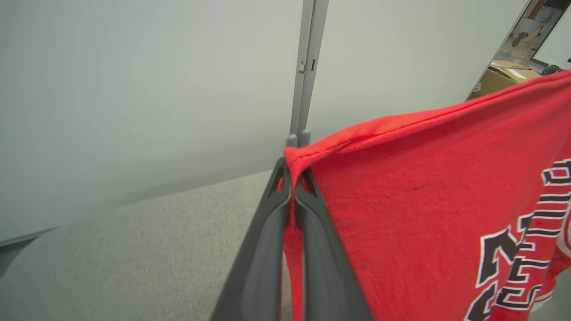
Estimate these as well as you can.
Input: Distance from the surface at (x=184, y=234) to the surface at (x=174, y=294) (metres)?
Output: 0.087
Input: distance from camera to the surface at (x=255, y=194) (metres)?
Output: 0.422
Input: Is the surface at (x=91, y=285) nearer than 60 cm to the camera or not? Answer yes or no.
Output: Yes.
